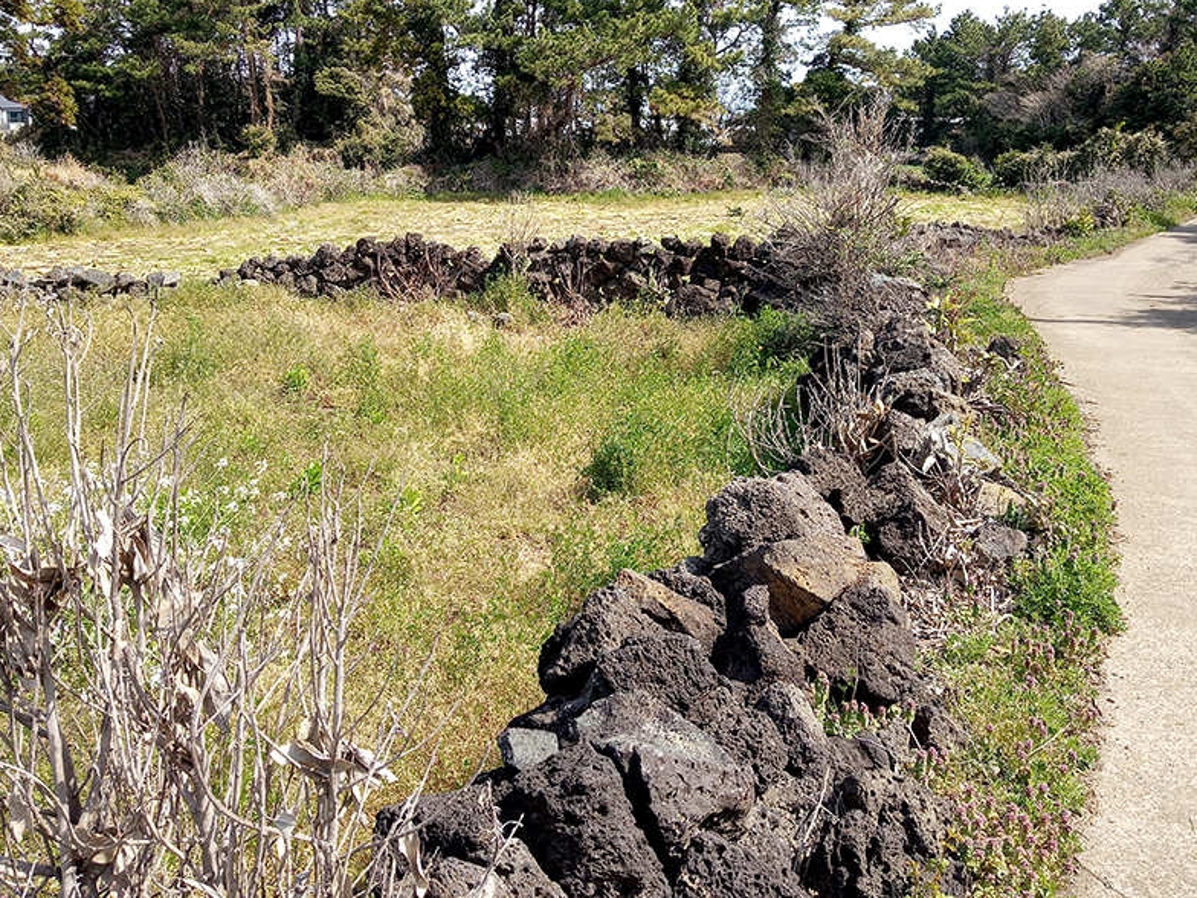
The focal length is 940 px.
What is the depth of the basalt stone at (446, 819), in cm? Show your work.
Endpoints: (376, 837), (497, 809)
Actual size: about 30.5 cm
Size in the image = sqrt((497 - 376)^2 + (837 - 809)^2) = 124 px
Distance = focal length * actual size / size in the image = 940 * 30.5 / 124 = 231.2 cm
